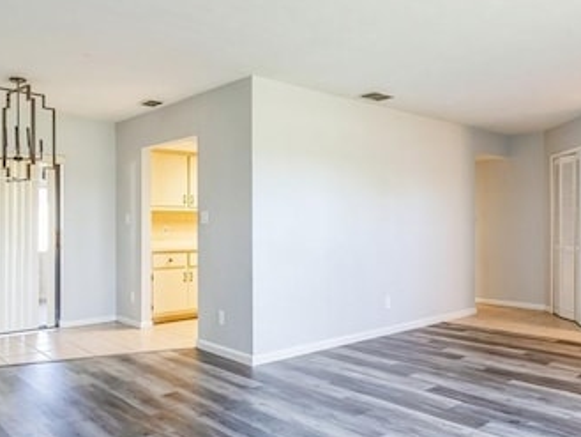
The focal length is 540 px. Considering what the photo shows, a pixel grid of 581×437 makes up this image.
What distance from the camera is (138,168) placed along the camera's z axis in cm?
677

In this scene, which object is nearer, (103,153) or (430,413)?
(430,413)

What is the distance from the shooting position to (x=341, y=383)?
424 centimetres

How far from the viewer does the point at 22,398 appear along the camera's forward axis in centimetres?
391

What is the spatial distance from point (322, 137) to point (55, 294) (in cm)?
390

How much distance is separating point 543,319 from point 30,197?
6.72 m

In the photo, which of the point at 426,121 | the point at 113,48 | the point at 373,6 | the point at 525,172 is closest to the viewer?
the point at 373,6

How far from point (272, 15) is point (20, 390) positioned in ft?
10.9

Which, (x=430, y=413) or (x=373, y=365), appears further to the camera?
(x=373, y=365)

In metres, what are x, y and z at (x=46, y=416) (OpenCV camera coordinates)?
(-1.60, 1.31, 3.53)

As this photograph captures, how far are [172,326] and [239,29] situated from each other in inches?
166

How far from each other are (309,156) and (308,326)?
1.67m

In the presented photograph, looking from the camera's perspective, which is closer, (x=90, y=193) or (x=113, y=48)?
(x=113, y=48)

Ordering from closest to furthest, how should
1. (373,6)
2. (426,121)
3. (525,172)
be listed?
1. (373,6)
2. (426,121)
3. (525,172)

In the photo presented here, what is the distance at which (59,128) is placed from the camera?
6743 millimetres

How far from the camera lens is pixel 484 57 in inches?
169

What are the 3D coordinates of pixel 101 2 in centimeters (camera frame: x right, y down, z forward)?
(-111, -126, 326)

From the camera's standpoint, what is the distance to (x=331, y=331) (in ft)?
18.0

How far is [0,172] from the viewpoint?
634cm

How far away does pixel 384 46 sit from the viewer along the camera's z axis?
13.3ft

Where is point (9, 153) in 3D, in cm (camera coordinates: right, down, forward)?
(-321, -74, 631)

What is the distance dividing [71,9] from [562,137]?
20.5ft

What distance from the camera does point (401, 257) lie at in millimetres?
6352
